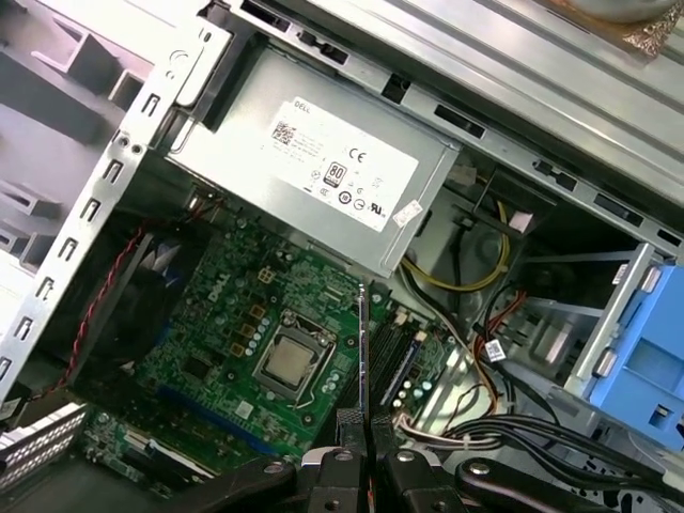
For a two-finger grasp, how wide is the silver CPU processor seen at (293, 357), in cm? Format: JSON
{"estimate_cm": 4.6}

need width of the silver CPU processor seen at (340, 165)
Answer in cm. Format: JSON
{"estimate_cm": 7.7}

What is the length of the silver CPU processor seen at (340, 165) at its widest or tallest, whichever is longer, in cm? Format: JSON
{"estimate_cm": 11.6}

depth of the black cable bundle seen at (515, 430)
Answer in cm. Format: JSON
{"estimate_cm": 29.4}

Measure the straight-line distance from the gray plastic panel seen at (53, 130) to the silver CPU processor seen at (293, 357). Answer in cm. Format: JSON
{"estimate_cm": 29.2}

